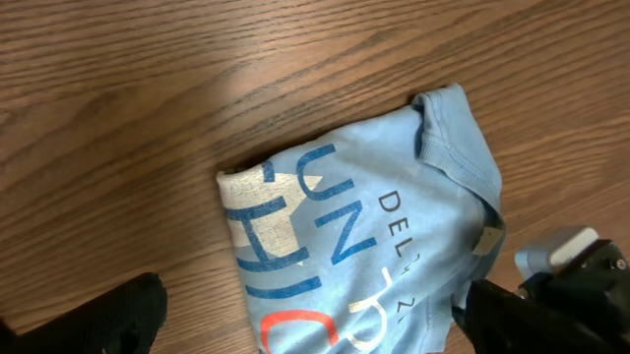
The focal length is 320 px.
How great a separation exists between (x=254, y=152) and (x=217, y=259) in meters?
0.086

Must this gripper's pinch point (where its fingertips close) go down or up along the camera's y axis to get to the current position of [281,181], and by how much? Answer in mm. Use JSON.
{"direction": "up", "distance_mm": 32}

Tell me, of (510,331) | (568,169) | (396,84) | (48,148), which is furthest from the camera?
(568,169)

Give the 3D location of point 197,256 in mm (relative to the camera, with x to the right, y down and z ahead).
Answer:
(-88, 58, 236)

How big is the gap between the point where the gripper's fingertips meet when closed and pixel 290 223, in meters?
0.099

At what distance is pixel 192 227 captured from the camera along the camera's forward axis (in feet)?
0.750

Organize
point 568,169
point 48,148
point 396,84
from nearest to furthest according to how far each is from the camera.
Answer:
1. point 48,148
2. point 396,84
3. point 568,169

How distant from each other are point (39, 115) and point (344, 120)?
0.189 meters

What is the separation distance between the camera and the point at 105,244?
0.215 meters

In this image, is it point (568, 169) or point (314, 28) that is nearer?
point (314, 28)

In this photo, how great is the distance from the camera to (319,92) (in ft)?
0.742

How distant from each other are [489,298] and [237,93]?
18.3 centimetres

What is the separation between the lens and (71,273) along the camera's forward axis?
214 mm

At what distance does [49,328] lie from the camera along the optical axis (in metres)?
0.061

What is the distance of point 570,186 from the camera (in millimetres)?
327

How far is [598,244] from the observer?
174 mm

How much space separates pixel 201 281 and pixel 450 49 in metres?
0.261

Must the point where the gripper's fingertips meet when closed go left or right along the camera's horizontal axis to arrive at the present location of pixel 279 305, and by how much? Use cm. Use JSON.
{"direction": "left", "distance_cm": 2.3}

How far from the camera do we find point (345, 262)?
20.3cm

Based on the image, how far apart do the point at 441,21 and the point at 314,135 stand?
5.02 inches

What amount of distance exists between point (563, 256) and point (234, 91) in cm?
21.5

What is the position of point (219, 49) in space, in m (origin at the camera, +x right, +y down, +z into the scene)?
(-0.061, -0.081, 0.201)

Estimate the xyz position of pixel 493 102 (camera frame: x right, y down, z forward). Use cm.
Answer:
(15.1, -6.4, 27.0)

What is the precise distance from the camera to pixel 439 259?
9.09 inches

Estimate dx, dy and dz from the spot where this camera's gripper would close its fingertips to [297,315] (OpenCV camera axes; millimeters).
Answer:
(-11, 55, 110)

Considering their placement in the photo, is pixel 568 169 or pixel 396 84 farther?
pixel 568 169

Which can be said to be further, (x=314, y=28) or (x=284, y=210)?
(x=314, y=28)
